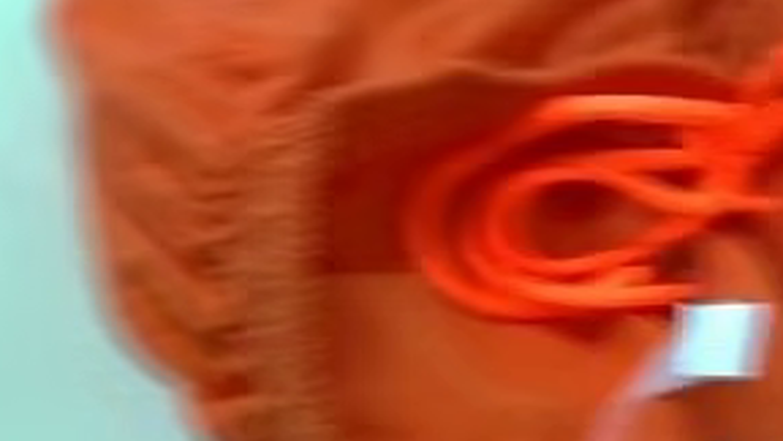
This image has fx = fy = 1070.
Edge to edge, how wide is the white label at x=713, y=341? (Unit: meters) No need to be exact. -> 0.02 m
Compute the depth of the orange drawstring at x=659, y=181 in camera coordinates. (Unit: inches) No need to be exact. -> 8 in
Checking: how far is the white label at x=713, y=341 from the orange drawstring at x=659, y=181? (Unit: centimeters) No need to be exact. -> 3 cm
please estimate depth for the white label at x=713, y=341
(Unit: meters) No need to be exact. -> 0.18 m
